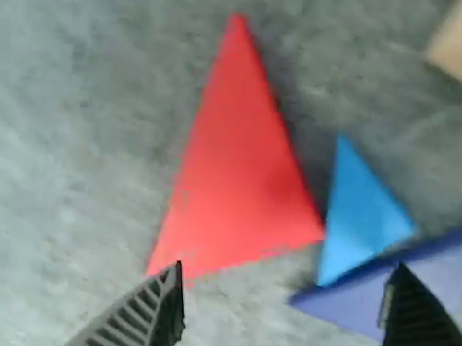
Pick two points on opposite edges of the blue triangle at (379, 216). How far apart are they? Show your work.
Actual span ~ 2.6 cm
Opposite edges: (326, 209), (414, 222)
Apparent span = sqrt((414 - 326)**2 + (222 - 209)**2) = 89 px
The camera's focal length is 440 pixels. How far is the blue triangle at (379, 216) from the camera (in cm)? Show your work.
Distance from the camera = focal length * actual span / apparent span = 440 * 2.6 / 89 = 12.9 cm
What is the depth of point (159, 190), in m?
0.162
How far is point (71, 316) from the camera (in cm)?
19.3
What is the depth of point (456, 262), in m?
0.137
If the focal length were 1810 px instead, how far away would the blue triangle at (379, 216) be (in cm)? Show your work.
Distance from the camera = focal length * actual span / apparent span = 1810 * 2.6 / 89 = 52.9 cm
